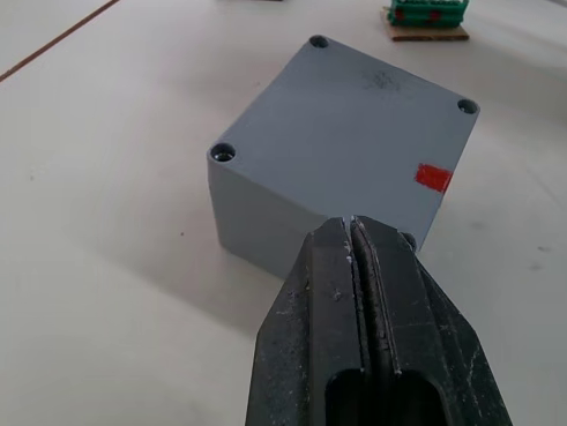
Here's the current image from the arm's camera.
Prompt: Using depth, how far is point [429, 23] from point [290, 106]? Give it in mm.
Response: 160mm

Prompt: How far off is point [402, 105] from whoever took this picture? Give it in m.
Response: 0.159m

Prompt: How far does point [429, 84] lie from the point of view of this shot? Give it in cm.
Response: 16.6cm

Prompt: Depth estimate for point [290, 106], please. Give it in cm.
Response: 15.5cm

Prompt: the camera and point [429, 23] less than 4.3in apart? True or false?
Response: false

